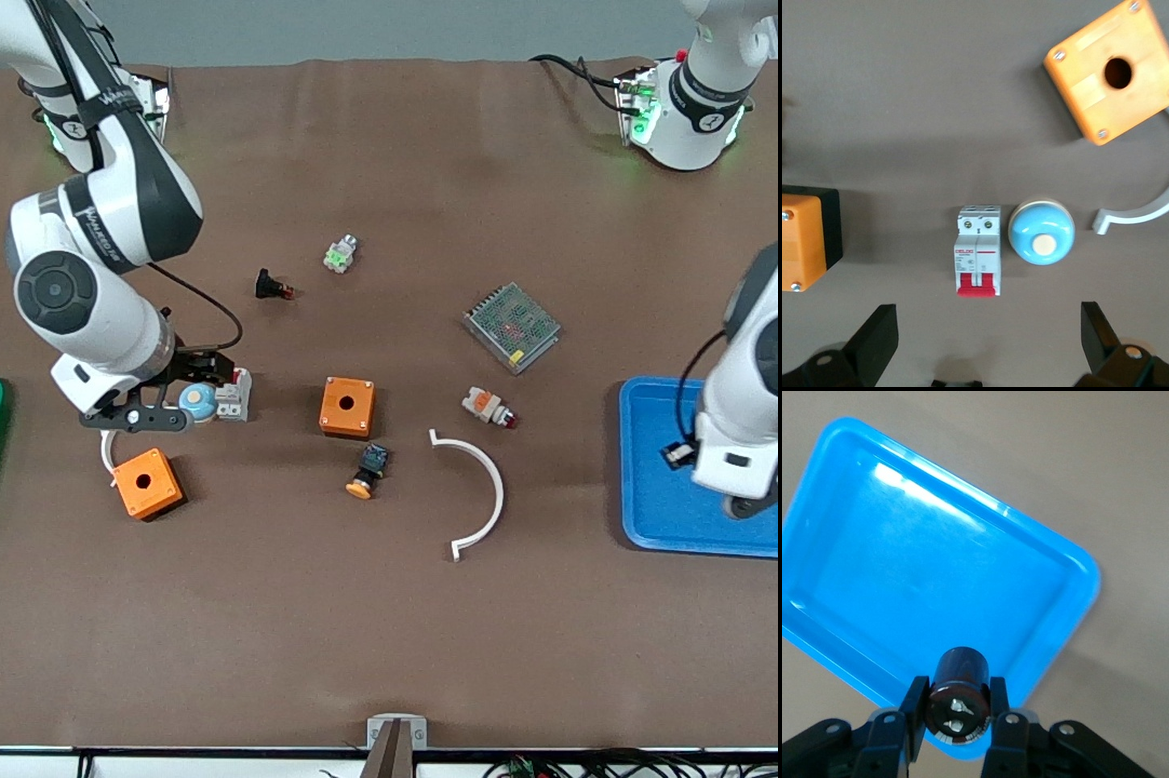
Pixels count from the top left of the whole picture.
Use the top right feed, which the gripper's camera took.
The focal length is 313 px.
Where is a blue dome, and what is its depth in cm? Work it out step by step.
Pixel: (1041, 232)
Endpoints: (1009, 233), (1074, 233)
Size in the image = 1074 - 1009 = 65 px
Real size ≈ 6.1 cm
Depth = focal length × real size / size in the image = 313 × 6.1 / 65 = 29.4 cm
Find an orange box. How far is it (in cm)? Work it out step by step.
Pixel: (1115, 69)
Endpoints: (1089, 24), (1146, 120)
Size in the image = √((1146 - 1089)² + (120 - 24)²) = 112 px
Real size ≈ 7.7 cm
Depth = focal length × real size / size in the image = 313 × 7.7 / 112 = 21.5 cm
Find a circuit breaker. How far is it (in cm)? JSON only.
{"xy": [977, 249], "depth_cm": 25.3}
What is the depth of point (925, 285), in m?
0.33
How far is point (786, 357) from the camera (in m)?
0.36
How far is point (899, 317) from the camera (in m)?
0.34
